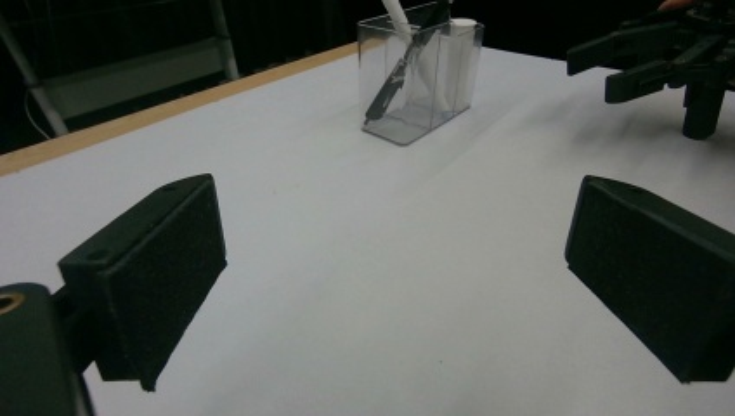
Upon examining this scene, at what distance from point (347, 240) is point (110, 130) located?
1.178 feet

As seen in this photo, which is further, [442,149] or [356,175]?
[442,149]

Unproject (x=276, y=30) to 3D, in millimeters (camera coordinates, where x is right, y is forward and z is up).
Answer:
(-505, 2075, 984)

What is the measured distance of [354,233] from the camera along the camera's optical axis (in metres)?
0.26

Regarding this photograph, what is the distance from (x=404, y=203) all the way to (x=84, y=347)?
9.58 inches

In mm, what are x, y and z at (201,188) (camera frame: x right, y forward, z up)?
(-37, 83, 4)

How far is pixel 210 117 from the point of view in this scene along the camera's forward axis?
42.4 cm

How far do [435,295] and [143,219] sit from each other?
176 mm

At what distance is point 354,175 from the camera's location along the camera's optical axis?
1.053 feet

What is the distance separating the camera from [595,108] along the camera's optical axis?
415 mm

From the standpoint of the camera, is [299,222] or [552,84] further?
[552,84]

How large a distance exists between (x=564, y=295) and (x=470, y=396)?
87 mm

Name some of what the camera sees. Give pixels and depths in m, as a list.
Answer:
- organizer (420, 82): 0.328 m
- dark pen (394, 78): 0.330 m

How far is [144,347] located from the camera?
6.4 cm

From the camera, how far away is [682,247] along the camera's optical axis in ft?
0.22

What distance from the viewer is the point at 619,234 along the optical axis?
80 mm

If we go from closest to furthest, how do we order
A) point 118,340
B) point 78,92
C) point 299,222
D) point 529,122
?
point 118,340, point 299,222, point 529,122, point 78,92

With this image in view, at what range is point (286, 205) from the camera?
0.29 meters
